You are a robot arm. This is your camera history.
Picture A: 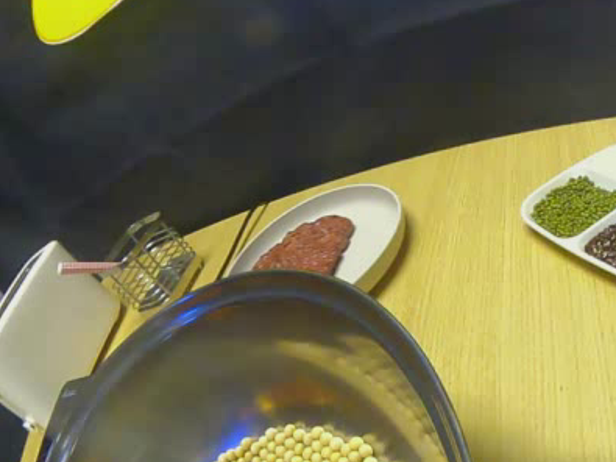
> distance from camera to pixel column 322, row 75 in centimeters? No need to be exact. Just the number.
63
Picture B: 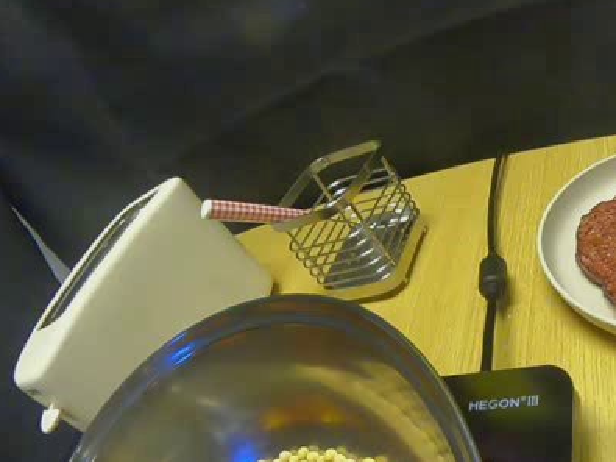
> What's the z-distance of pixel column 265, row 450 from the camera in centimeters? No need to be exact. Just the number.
24
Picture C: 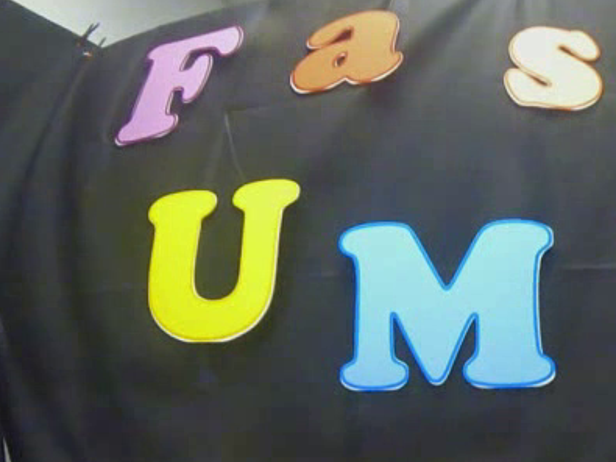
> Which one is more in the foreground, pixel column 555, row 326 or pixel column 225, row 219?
pixel column 555, row 326
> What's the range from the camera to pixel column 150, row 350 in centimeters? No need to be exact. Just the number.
96
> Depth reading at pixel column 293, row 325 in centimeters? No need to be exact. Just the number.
87
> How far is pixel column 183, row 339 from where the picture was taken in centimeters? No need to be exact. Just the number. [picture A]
25
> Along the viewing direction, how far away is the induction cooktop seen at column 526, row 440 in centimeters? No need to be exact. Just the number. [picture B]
17
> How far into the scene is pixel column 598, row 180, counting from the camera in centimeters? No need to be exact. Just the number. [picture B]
34
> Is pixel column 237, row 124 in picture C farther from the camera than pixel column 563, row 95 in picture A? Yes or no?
yes
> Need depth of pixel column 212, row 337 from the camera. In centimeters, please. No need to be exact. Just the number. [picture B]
25
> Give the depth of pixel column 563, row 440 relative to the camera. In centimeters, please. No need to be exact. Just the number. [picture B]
16
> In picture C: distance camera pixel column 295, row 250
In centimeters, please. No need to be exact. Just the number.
90
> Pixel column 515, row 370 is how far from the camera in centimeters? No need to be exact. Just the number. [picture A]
29
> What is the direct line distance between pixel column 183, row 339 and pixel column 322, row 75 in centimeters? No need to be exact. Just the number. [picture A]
47
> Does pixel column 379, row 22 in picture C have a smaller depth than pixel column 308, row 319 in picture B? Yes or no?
no
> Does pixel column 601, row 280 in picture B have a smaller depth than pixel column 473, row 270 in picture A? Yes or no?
yes
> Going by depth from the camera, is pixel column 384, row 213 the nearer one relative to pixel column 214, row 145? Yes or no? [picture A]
yes
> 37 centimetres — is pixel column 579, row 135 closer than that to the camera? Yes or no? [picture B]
no
